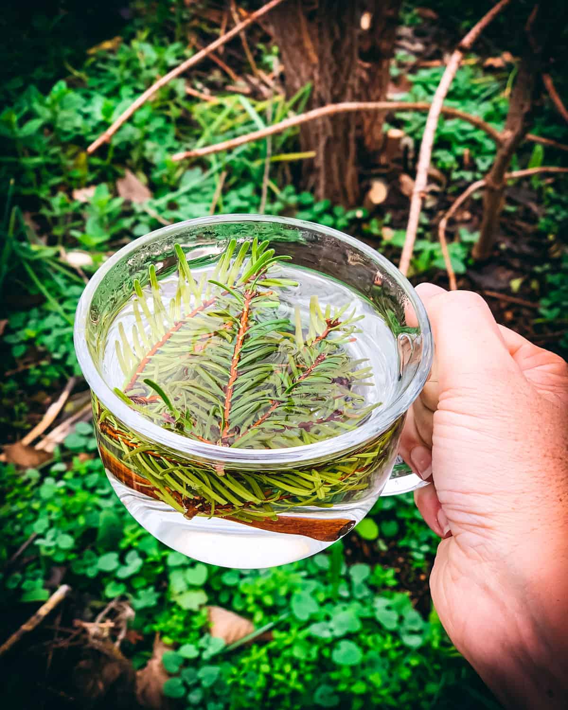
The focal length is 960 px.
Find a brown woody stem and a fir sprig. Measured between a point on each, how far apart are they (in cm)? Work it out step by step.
Brown woody stem: pixel (235, 361), depth ≈ 27.9 cm
Fir sprig: pixel (239, 388), depth ≈ 27.7 cm
Offset across the image ≈ 0.8 cm
Depth offset = 27.9 - 27.7 = 0.2 cm
Straight-line distance = sqrt(offset across the image^2 + depth offset^2) = sqrt(0.8^2 + 0.2^2) = 0.8 cm
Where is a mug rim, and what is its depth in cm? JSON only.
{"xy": [252, 455], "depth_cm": 24.8}
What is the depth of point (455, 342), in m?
0.319
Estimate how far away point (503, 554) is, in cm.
30.9
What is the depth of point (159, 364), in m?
0.279
